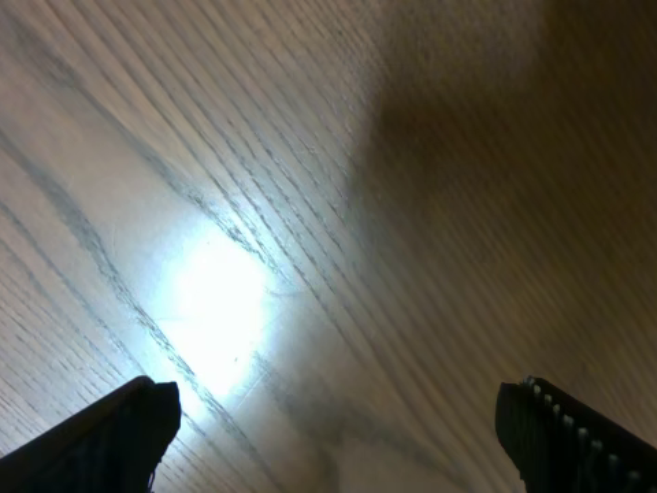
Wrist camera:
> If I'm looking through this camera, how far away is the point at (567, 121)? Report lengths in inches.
6.6 in.
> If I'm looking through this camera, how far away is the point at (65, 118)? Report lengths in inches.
7.3 in.
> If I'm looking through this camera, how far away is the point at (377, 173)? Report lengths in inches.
7.1 in.
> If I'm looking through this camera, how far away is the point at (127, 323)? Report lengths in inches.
8.2 in.
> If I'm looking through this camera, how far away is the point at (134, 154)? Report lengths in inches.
7.3 in.
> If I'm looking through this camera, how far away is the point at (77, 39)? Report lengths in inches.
6.9 in.
